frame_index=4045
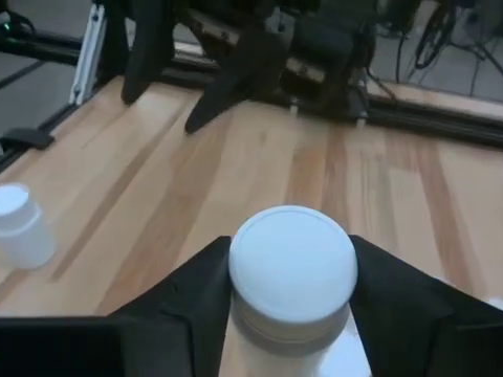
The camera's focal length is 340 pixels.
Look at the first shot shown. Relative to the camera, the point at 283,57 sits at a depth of 0.216 meters.
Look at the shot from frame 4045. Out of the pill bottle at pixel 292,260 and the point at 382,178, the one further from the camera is the point at 382,178.
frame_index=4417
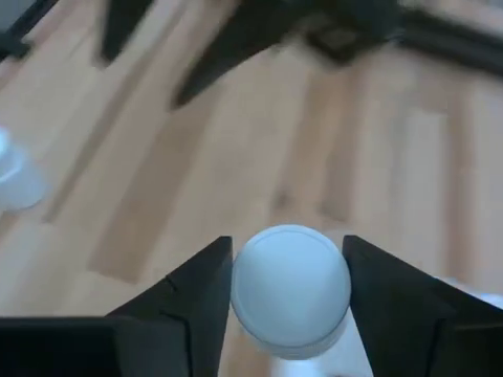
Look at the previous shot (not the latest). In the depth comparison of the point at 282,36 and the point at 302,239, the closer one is the point at 302,239.
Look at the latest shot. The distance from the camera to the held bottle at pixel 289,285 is 0.095 meters.
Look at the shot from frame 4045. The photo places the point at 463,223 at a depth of 0.400 meters.
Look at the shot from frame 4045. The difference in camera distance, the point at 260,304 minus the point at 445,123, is -0.455 meters.
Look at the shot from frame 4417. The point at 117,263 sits 0.283 meters from the camera.
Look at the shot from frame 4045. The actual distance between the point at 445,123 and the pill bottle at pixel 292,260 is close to 0.552 meters.
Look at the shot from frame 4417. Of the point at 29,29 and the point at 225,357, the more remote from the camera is the point at 29,29.
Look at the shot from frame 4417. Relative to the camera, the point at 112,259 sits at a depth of 0.284 meters.
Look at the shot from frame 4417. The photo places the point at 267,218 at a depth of 0.319 meters.
